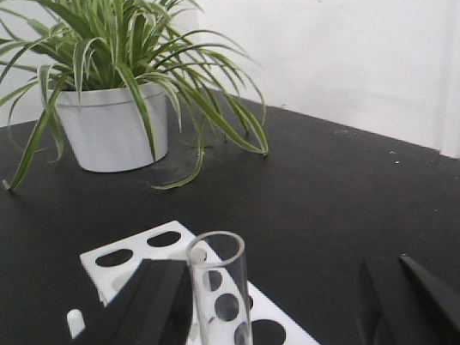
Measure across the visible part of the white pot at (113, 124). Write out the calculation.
True size ~ 12.7 cm
Edges: (110, 89), (117, 171)
Size in pixels = sqrt((117 - 110)**2 + (171 - 89)**2) = 82 px
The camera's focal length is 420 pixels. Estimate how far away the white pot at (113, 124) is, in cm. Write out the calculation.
Depth = focal length * true size / size in pixels = 420 * 12.7 / 82 = 65.0 cm
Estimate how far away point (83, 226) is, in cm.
49.8
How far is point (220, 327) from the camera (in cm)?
13.4
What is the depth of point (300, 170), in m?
0.622
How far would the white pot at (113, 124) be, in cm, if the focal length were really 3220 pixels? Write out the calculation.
Depth = focal length * true size / size in pixels = 3220 * 12.7 / 82 = 498.7 cm
